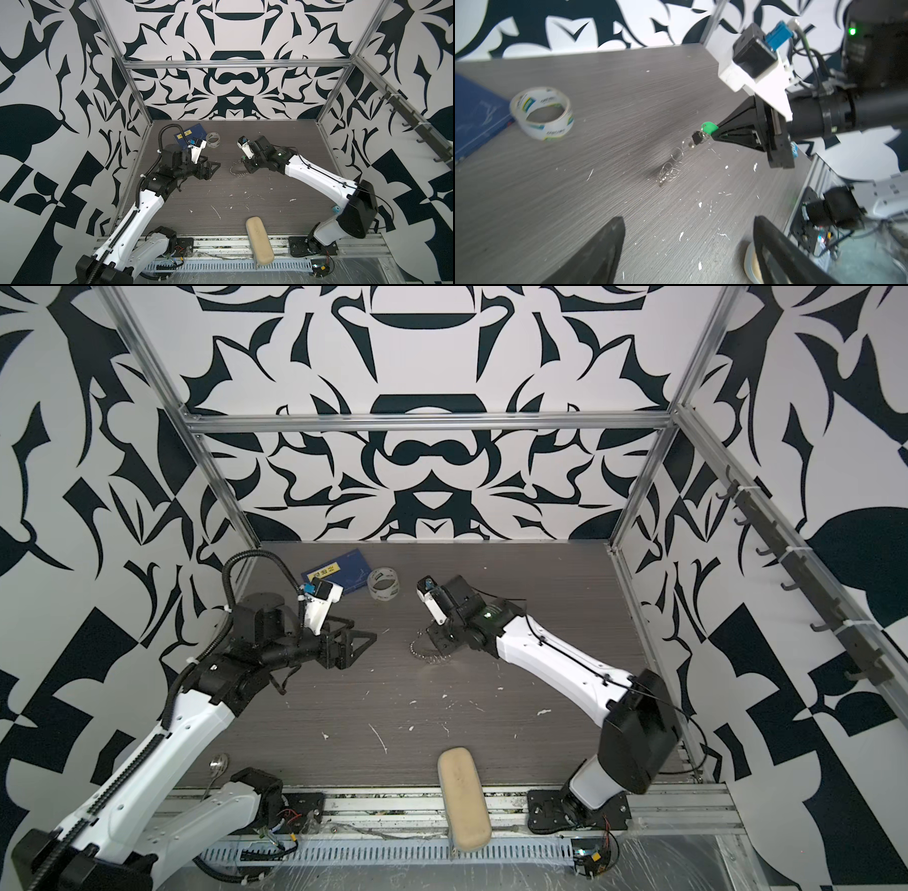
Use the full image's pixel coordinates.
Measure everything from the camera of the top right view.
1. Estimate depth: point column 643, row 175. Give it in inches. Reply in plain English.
I'd estimate 13.9 in.
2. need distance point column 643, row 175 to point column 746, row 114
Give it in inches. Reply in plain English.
About 10.0 in.
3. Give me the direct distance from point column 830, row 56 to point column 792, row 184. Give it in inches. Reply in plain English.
Roughly 17.1 in in a straight line.
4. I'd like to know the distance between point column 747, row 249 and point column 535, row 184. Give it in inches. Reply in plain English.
About 16.8 in, straight-line.
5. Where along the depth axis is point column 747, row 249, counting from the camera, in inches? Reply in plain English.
It's 13.5 in away.
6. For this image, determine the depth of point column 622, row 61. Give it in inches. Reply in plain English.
Roughly 20.2 in from the viewpoint.
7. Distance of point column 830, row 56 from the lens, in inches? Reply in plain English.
It's about 21.7 in away.
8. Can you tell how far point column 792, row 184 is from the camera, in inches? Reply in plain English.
Estimated at 20.7 in.
